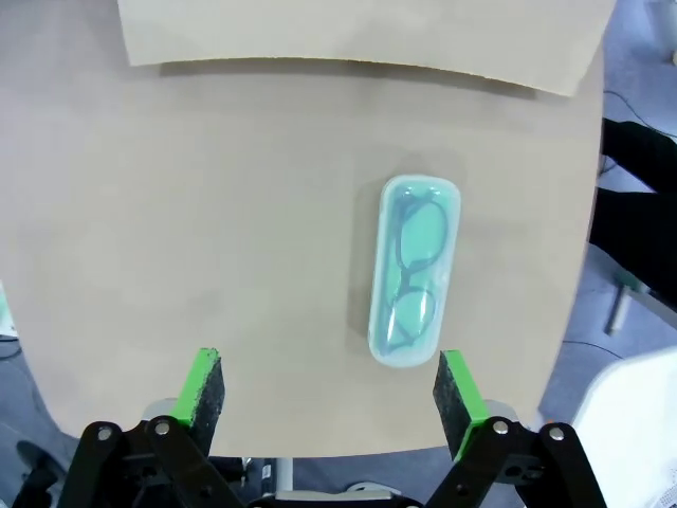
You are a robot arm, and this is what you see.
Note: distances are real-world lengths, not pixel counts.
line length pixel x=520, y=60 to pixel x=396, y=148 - 4.7 in
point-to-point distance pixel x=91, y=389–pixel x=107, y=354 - 2.5 in
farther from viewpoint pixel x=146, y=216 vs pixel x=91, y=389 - pixel x=91, y=389
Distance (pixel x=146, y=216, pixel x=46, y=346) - 8.0 in
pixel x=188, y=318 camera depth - 12.5 in
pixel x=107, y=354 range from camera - 12.7 in
